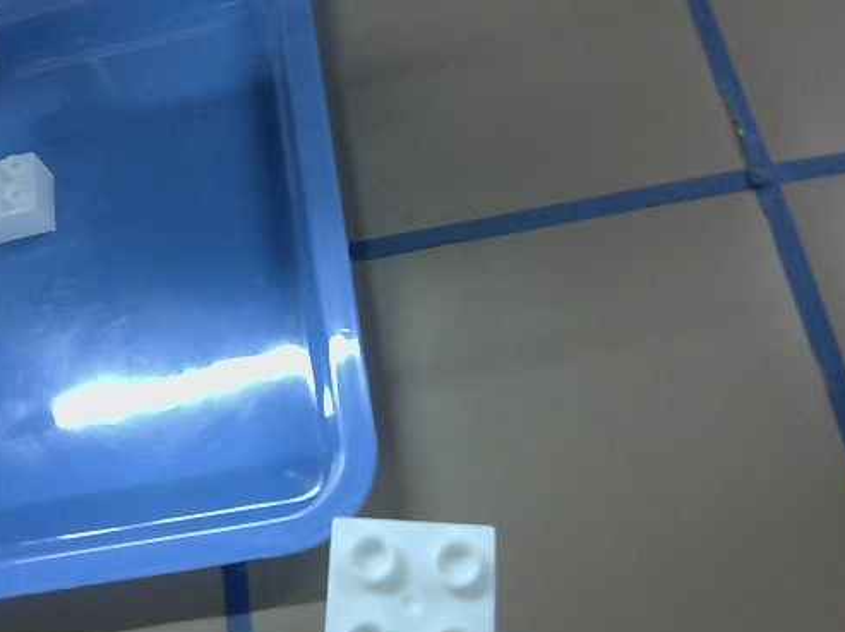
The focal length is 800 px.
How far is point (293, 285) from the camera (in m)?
0.35
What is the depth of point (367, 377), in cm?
29.9
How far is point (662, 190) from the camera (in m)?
0.34
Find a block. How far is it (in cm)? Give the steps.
Pixel: (410, 600)
Edge pixels: (328, 603), (494, 612)
Apparent size = √((494 - 328)² + (612 - 603)²) = 166 px
Physical size ≈ 3.1 cm
Depth = focal length × physical size / apparent size = 800 × 3.1 / 166 = 14.9 cm
